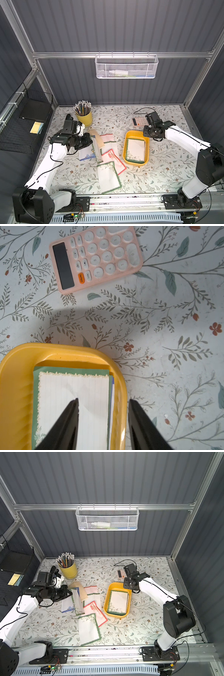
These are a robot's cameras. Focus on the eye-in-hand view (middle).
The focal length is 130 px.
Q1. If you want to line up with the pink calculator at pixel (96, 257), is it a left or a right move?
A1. left

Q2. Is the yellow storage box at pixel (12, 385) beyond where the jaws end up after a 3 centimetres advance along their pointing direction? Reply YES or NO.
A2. YES.

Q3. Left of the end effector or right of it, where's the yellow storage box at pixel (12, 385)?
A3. left

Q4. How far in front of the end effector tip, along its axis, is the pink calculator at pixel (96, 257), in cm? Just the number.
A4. 16.8

